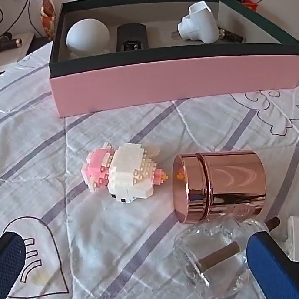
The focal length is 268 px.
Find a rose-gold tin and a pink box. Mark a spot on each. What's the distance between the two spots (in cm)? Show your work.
Rose-gold tin: at (219, 185), depth ≈ 14.8 cm
Pink box: at (174, 79), depth ≈ 25.1 cm
Gap across the image ≈ 9.2 cm
Depth gap = 25.1 - 14.8 = 10.3 cm
Distance = √(gap across the image² + depth gap²) = √(9.2² + 10.3²) = 13.8 cm
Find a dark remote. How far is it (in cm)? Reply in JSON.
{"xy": [134, 38], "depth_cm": 34.3}
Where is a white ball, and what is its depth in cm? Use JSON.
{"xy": [86, 33], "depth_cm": 25.6}
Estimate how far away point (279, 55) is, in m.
0.248
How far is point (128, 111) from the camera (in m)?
0.257
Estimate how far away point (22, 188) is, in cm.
19.7
